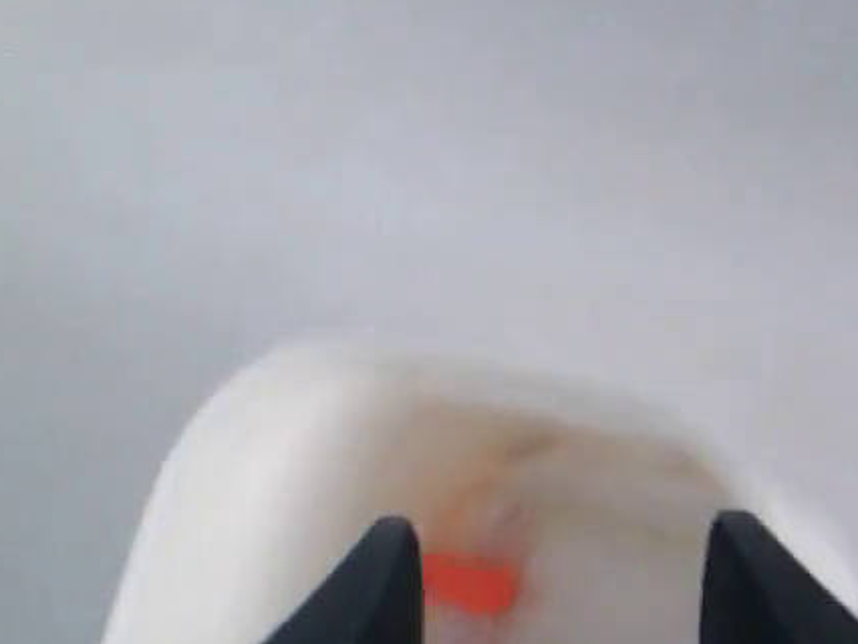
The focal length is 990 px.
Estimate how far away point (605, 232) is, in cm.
38.4
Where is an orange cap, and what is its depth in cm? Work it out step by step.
Position in the image: (472, 582)
Edges: (472, 554), (472, 614)
Size in pixels = 614 - 554 = 60 px
Physical size ~ 2.1 cm
Distance = focal length * physical size / size in pixels = 990 * 2.1 / 60 = 34.6 cm
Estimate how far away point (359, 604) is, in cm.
9.4
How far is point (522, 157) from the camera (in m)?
0.408
